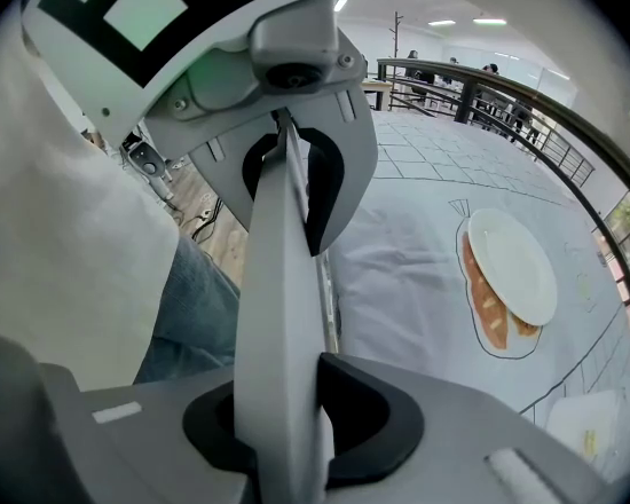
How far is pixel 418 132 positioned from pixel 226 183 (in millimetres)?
464

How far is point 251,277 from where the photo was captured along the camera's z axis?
0.070m

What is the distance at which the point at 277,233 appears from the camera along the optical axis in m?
0.086

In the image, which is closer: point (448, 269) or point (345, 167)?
point (345, 167)

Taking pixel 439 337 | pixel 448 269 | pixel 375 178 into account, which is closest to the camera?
pixel 439 337

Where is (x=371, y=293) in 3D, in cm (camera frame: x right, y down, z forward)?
(4.7, 3.4, 13.6)

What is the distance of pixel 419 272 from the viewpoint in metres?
0.144

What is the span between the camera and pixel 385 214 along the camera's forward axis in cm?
18.7

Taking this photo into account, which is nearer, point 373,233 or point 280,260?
point 280,260

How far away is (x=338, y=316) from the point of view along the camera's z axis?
13.0cm

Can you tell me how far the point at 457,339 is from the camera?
0.107 meters

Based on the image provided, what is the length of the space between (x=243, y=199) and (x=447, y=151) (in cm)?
40.3

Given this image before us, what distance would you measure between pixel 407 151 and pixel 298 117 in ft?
0.968

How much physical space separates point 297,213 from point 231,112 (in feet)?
0.229

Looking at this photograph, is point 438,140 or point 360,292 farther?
point 438,140

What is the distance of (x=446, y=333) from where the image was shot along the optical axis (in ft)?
0.363

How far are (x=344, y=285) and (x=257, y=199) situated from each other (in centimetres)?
9.5

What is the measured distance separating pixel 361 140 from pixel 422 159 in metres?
0.261

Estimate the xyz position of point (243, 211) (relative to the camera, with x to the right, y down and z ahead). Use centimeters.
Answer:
(-4.4, -2.6, 10.2)

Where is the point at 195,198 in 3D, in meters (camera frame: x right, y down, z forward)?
(-1.293, -0.608, 1.627)

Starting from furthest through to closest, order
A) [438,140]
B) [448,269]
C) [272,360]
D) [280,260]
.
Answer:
[438,140]
[448,269]
[280,260]
[272,360]

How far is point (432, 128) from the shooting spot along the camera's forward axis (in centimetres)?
36.5

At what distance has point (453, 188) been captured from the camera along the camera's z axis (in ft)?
0.698
